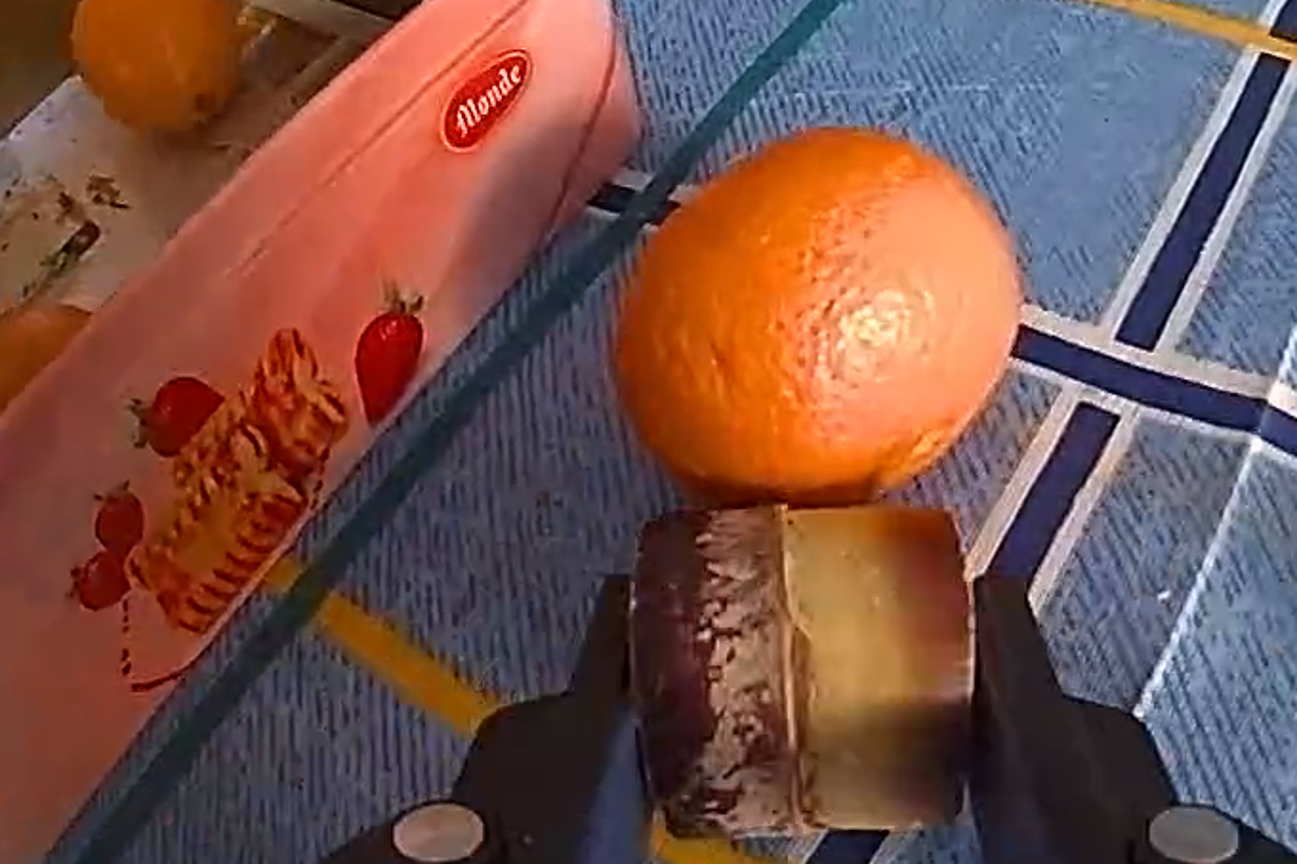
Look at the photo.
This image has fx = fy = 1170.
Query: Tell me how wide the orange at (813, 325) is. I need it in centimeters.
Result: About 4.3 cm.
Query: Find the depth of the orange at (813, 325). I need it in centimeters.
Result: About 11.4 cm.
